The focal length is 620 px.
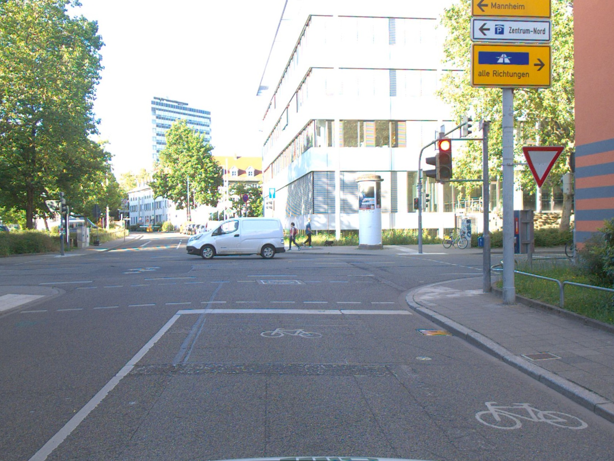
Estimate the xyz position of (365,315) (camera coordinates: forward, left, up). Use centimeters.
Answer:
(1111, -104, -144)

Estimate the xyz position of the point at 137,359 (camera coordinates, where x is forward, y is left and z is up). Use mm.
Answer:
(7258, 1994, -1445)

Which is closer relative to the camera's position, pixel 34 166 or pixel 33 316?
pixel 33 316

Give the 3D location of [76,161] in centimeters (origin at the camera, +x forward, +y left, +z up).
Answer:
(4298, 1609, 461)

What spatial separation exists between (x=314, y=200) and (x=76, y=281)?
3027 centimetres

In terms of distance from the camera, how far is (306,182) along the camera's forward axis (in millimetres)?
50593

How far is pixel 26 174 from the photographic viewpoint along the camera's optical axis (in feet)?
144

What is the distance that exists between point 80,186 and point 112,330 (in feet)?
161

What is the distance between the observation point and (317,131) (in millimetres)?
51822

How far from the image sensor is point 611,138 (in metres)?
15.9

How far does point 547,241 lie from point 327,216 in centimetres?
1666

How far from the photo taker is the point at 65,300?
45.0 feet

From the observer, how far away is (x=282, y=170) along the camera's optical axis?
227ft

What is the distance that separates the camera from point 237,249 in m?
28.1

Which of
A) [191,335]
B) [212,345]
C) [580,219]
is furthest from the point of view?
[580,219]

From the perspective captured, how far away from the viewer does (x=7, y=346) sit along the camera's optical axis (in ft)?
28.3

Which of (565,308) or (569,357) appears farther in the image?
(565,308)

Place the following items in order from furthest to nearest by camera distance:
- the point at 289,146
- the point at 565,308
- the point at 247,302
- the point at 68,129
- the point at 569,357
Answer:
the point at 289,146
the point at 68,129
the point at 247,302
the point at 565,308
the point at 569,357

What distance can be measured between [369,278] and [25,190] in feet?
113

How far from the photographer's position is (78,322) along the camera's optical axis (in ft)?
34.4

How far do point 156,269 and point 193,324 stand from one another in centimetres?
1277

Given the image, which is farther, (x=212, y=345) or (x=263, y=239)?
(x=263, y=239)

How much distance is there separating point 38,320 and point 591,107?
14445mm
